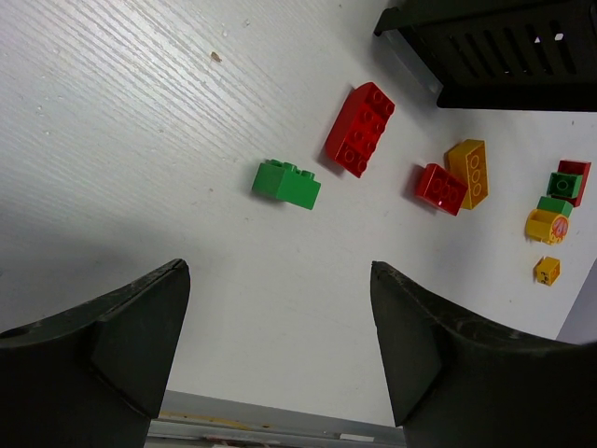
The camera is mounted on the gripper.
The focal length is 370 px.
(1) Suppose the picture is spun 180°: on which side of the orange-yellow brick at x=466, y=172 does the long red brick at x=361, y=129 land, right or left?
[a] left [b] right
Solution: b
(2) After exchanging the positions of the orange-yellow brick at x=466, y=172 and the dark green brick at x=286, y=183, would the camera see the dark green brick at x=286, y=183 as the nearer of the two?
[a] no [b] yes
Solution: a
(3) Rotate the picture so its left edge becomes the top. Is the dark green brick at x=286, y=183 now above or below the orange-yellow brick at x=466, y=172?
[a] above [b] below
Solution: a
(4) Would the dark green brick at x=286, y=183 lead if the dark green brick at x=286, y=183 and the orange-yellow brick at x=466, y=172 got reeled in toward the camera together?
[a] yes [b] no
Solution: a
